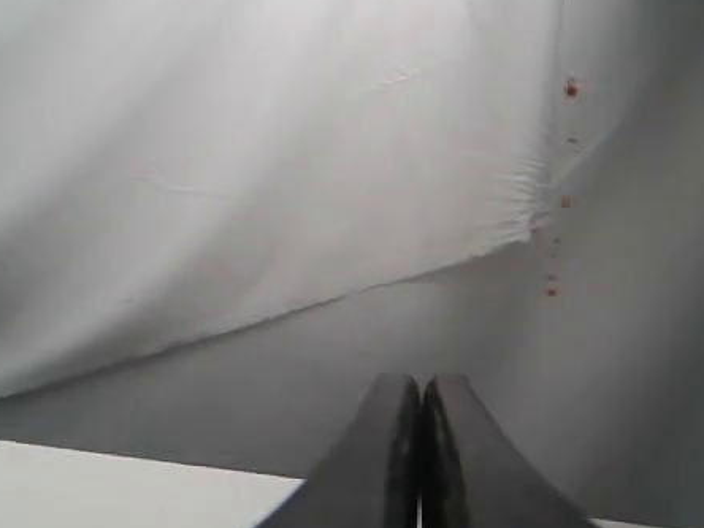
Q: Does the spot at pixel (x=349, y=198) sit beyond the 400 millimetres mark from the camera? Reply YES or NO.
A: YES.
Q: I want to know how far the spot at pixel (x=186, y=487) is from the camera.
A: Approx. 701 millimetres.
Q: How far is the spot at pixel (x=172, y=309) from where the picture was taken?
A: Approx. 974 millimetres.
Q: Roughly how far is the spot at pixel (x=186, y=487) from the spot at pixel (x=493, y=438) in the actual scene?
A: Approx. 651 millimetres.
